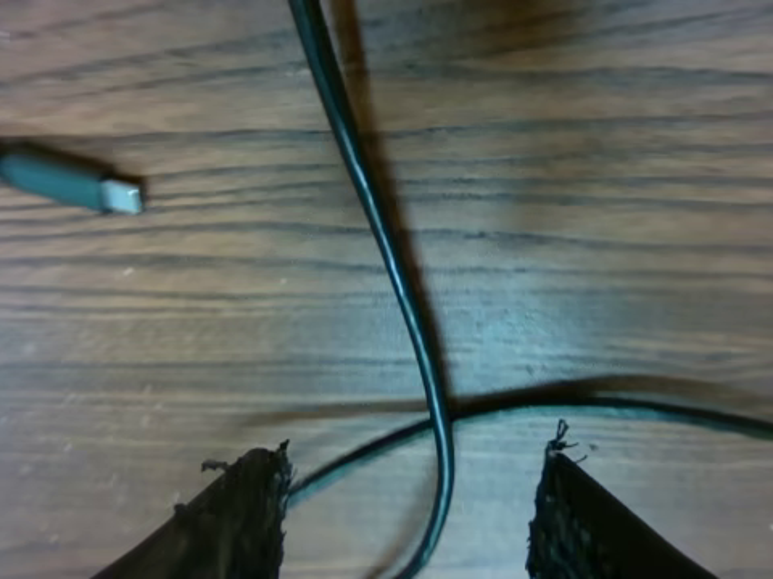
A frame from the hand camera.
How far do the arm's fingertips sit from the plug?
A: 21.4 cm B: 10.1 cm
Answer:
B
